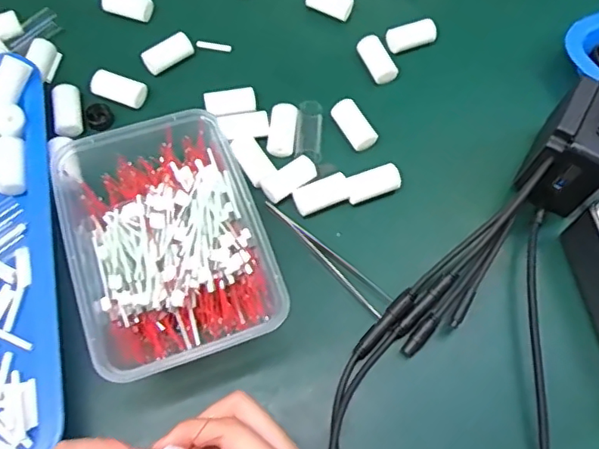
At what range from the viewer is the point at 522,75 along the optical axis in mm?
490

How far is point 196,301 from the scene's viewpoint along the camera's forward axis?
356mm

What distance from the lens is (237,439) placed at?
299 millimetres

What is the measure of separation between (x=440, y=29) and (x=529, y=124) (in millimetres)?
126

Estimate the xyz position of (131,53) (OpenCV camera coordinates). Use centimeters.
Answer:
(-14.6, -14.9, 49.7)

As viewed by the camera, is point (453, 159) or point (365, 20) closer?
point (453, 159)

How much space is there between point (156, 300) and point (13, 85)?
0.679ft

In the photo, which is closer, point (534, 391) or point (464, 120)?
point (534, 391)

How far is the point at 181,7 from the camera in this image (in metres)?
0.53

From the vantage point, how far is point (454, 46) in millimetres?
517

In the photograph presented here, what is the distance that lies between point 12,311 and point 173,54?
247mm

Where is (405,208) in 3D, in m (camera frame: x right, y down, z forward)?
(0.083, -0.013, 0.448)

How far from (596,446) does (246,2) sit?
460mm

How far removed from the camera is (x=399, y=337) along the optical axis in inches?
15.59

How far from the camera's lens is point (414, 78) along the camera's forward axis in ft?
1.65

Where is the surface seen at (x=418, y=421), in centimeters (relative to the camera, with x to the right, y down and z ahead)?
(7.9, 13.0, 37.9)

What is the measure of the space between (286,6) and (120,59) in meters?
0.16

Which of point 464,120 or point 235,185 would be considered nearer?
point 235,185

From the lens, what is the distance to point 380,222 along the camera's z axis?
443 mm

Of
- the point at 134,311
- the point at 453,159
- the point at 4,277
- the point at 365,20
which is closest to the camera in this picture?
the point at 134,311

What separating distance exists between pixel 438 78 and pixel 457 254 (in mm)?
179

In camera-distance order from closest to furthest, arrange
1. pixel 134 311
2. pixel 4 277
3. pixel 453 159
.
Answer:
pixel 134 311 < pixel 4 277 < pixel 453 159

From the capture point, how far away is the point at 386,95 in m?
0.49
